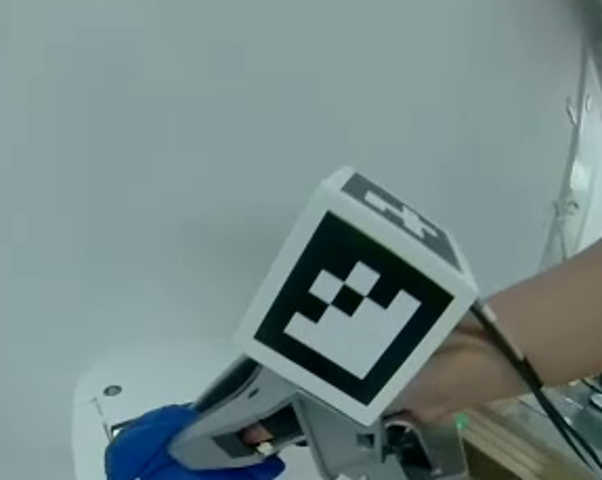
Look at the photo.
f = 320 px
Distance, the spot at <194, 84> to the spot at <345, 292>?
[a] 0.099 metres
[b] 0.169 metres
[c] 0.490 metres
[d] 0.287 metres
c

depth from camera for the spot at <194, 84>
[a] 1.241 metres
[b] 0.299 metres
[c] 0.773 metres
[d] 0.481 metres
d

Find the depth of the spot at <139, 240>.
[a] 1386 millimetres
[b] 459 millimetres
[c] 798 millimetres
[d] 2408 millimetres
b

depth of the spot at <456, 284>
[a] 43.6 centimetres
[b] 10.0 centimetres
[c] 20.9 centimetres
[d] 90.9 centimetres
b

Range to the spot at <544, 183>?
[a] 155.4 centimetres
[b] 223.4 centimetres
a

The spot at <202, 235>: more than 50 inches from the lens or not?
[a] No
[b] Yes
a

